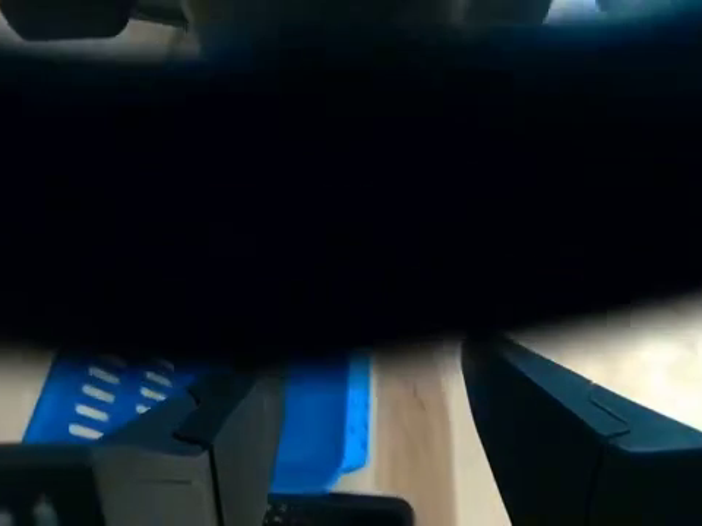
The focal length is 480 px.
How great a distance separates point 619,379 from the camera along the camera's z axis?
0.311 m

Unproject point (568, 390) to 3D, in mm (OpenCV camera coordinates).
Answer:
(34, 20, 75)

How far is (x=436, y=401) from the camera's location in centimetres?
27.8

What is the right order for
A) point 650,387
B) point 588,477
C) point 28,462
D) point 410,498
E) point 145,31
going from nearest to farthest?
point 28,462 < point 588,477 < point 410,498 < point 650,387 < point 145,31

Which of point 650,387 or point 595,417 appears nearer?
point 595,417

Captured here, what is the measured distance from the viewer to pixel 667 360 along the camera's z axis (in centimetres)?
32.6

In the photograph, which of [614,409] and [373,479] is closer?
[614,409]

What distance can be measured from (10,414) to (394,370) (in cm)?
20.2

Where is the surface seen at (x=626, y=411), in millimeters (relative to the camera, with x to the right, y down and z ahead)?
(39, 21, 69)

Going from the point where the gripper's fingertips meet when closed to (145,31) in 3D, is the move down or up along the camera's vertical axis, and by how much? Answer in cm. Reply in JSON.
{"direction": "up", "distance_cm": 20.1}

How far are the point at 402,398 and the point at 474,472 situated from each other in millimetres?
55

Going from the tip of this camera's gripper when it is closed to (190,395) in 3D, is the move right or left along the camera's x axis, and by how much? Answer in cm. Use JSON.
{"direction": "left", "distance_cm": 3.0}

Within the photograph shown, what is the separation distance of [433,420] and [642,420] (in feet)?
0.714

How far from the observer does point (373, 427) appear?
0.263 metres

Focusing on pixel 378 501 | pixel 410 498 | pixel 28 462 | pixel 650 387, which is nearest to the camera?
pixel 28 462

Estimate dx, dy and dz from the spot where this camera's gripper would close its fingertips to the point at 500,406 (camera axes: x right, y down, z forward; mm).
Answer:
(21, 7, -22)

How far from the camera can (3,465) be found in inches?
1.32

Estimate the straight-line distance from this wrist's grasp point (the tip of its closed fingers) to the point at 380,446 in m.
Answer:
0.170

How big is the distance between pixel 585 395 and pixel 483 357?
0.023 meters

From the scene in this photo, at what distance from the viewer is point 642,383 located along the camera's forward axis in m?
0.313

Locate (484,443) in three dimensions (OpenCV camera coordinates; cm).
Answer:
(2.6, 3.6, 9.4)

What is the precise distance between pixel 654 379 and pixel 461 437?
0.478 ft

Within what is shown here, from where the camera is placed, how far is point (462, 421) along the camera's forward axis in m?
0.276

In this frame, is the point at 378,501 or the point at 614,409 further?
the point at 378,501

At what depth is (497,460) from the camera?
89mm

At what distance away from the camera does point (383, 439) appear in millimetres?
261
